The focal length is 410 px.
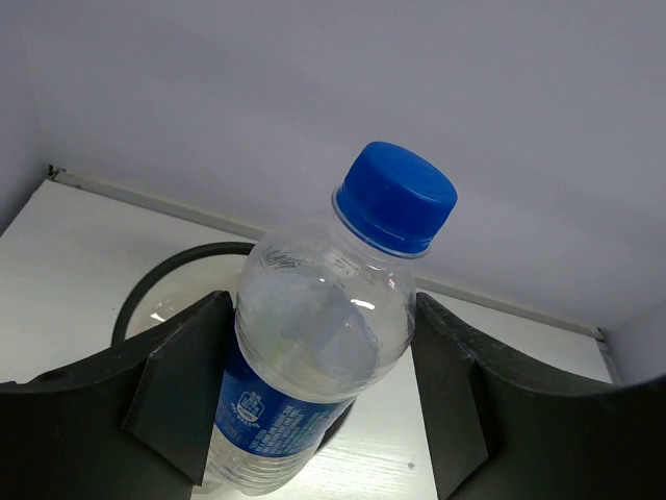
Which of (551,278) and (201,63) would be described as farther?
(551,278)

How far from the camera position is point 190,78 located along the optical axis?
0.531 metres

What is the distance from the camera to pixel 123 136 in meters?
0.604

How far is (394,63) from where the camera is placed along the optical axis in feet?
1.657

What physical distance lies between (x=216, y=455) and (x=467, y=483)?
0.113 m

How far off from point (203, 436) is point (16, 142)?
2.039ft

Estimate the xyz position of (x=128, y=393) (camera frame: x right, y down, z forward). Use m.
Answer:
(-0.037, 0.025, 0.073)

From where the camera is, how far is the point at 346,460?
0.541 m

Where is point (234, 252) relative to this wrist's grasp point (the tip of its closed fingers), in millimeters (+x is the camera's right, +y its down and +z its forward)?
(-88, -19, 229)

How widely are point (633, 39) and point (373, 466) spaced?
2.035 feet

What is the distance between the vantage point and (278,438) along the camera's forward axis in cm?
14.2

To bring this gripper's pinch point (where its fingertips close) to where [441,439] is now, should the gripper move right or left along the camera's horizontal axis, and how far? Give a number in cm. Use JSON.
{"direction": "right", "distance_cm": 3.3}

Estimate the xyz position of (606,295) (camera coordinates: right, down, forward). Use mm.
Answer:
(566, 82, 845)

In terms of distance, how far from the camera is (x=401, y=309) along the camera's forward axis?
12.8cm

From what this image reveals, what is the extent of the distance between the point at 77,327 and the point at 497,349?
1.839 feet

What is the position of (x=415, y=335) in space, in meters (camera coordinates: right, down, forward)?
(0.027, 0.027, 0.136)

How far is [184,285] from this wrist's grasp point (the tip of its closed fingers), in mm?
244

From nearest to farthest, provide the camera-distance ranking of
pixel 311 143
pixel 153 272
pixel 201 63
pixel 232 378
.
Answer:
pixel 232 378 → pixel 153 272 → pixel 201 63 → pixel 311 143

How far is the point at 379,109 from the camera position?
55.4cm

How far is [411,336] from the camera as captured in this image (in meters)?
0.136

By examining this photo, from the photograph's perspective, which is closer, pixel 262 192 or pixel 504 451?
pixel 504 451

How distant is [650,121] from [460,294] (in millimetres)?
429

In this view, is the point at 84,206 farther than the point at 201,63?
Yes

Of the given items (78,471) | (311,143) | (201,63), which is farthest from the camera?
(311,143)

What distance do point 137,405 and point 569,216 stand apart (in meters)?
0.751

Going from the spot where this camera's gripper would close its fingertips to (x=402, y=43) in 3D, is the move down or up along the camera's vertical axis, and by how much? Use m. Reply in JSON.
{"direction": "up", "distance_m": 0.272}

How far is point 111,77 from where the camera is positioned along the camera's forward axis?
21.02 inches
